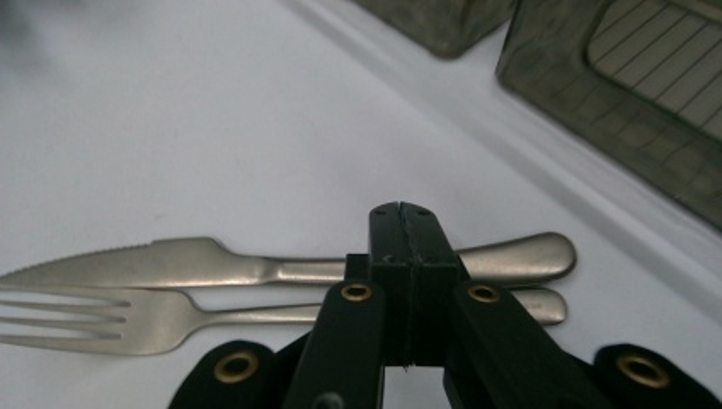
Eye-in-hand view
Going by depth from the camera, is the knife located at (257, 263) the nearer one relative to the point at (208, 16)? -> Yep.
Distance of the point at (407, 26) from camera < 10 inches? -> Yep.
Compare the depth of the point at (428, 312) and the fork located at (172, 317). Which is farther? -> The fork located at (172, 317).
Find the real distance, not the image one, between the knife located at (257, 263) and the point at (477, 80). (in inches) -> 5.2 inches.
From the camera's point of view, is the point at (176, 273) or the point at (394, 244) farther away? -> The point at (176, 273).
Give me the range from the camera to the point at (477, 80). (in inches) -> 7.0 inches.
